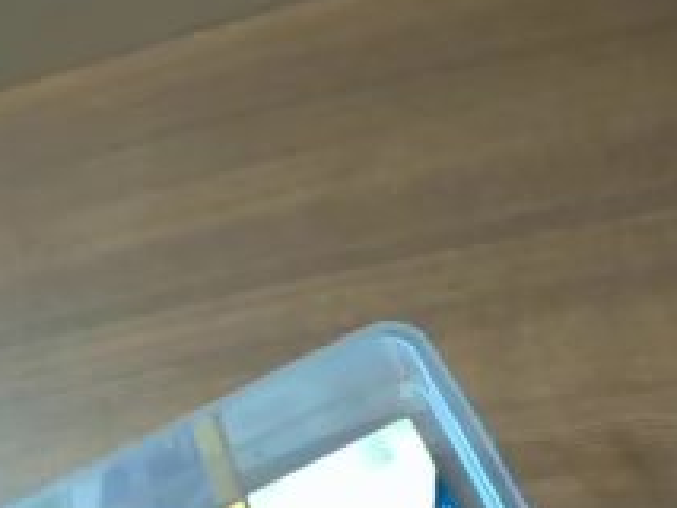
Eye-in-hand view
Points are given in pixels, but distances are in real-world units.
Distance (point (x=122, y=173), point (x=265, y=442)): 0.29 m.
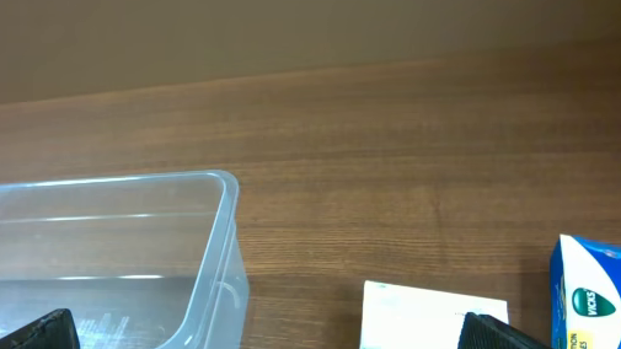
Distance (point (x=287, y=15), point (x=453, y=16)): 0.23 m.
